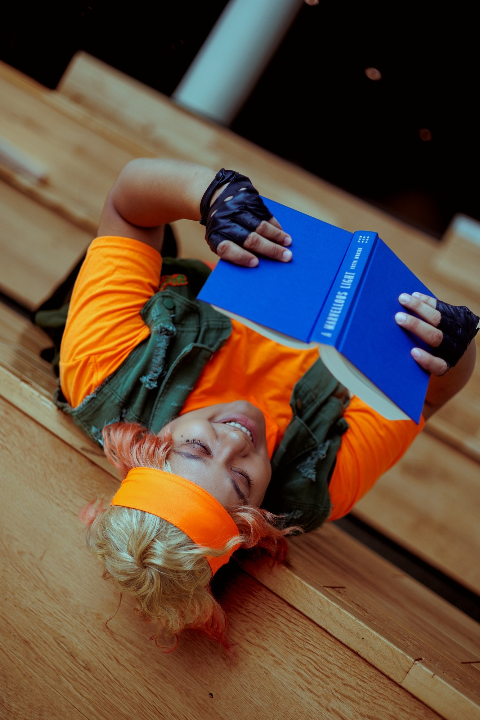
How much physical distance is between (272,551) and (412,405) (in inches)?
13.2

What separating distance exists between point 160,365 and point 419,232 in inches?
36.6

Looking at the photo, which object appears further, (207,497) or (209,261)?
(209,261)

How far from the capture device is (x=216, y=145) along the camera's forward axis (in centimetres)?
153

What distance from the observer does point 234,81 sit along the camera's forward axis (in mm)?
1721

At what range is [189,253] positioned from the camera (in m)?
1.45

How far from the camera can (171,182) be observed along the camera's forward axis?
83 cm

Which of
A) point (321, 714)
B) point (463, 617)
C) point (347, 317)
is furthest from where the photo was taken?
point (463, 617)

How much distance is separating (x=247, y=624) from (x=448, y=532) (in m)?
0.77

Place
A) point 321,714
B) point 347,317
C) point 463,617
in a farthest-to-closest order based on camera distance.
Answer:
point 463,617 → point 321,714 → point 347,317

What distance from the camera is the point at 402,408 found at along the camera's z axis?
0.59 metres

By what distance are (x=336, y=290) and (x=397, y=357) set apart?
113 millimetres

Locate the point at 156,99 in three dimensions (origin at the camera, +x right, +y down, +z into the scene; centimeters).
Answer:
(-27, -83, 157)

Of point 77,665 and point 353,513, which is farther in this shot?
point 353,513

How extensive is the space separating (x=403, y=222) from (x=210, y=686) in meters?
1.26

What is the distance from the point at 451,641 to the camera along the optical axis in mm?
885

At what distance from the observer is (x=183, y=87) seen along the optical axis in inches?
68.4

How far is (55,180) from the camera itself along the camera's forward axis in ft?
4.81

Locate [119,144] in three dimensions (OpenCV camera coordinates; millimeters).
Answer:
(-360, -641, 1465)

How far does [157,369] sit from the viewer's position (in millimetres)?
910

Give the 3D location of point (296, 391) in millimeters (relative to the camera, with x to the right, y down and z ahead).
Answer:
(118, 66, 1025)

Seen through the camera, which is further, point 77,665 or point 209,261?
point 209,261

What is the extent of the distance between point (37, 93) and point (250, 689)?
5.47ft
